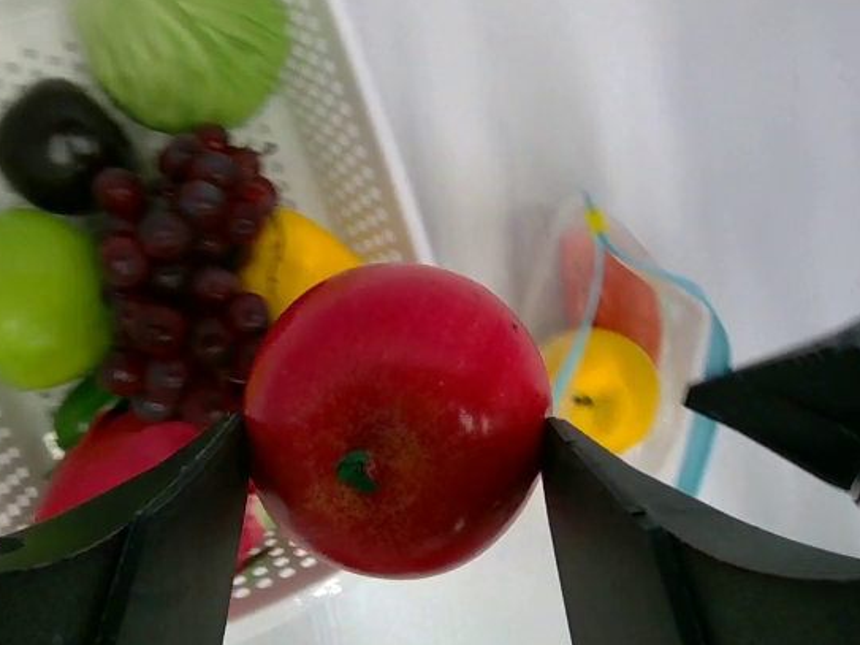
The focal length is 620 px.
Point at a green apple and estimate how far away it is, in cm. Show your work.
Position in the image: (15, 305)
Edges: (18, 209), (18, 387)
Size in the image = 387 - 209 = 178 px
Actual size ≈ 7.9 cm
Distance from the camera = focal length · actual size / size in the image = 620 · 7.9 / 178 = 27.5 cm
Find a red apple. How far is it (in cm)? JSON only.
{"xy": [398, 393], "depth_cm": 11.9}
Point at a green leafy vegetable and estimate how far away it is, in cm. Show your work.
Position in the image: (187, 43)
Edges: (84, 49), (289, 49)
Size in the image = 289 - 84 = 205 px
Actual size ≈ 9.6 cm
Distance from the camera = focal length · actual size / size in the image = 620 · 9.6 / 205 = 29.0 cm
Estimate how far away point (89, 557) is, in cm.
6.7
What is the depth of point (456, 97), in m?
0.42
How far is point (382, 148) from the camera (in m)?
0.31
